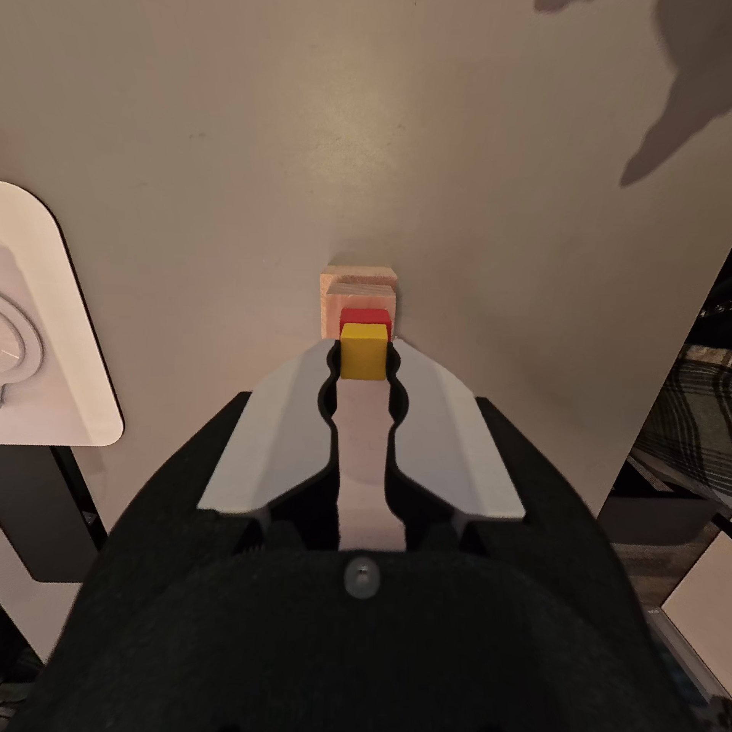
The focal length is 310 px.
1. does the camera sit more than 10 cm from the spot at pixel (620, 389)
Yes
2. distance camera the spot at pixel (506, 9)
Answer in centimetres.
18.5
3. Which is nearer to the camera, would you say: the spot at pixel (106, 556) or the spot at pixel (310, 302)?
spot at pixel (106, 556)
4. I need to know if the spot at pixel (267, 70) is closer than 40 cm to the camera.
Yes
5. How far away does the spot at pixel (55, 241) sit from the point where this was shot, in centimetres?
22.9
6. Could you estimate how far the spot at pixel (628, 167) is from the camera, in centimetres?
22.0
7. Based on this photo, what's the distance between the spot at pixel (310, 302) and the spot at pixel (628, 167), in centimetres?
25.4
